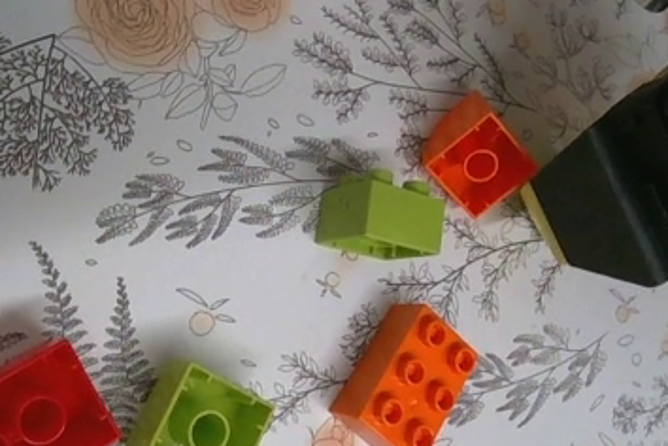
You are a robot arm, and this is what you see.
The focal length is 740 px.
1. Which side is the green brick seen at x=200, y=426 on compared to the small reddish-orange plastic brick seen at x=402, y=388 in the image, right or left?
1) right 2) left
2) left
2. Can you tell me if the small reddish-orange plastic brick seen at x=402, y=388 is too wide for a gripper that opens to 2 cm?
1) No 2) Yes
2) Yes
